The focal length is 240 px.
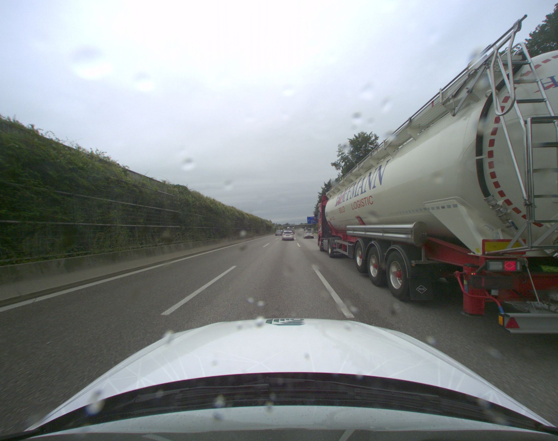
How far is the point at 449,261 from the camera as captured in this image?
372cm

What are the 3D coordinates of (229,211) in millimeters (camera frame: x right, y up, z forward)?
(-5905, 1012, 28405)

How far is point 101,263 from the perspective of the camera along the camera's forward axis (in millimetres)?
8414

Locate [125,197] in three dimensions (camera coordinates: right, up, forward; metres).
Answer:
(-7.03, 1.02, 10.94)

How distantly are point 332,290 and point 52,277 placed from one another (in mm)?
7696

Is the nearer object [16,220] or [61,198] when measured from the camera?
[16,220]

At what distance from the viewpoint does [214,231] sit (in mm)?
23831

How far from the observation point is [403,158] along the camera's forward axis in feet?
15.7

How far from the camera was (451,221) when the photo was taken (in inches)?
147

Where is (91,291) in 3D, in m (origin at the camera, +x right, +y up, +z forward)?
(-4.88, -1.84, 6.15)

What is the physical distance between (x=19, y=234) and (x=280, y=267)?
8041 millimetres

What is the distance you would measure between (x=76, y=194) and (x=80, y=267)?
285cm

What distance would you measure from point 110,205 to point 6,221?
4024 mm

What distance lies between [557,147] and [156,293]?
720 centimetres

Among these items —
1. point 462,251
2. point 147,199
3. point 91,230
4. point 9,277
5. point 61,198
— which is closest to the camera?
point 462,251

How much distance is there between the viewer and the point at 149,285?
6688mm

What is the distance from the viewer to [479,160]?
2836mm

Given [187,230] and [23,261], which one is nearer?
[23,261]

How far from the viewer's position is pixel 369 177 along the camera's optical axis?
22.3ft

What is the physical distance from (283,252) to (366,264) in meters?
9.33

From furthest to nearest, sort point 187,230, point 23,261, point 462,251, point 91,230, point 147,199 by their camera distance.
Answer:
point 187,230 → point 147,199 → point 91,230 → point 23,261 → point 462,251

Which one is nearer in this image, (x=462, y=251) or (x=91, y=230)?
(x=462, y=251)

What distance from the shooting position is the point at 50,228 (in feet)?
25.3
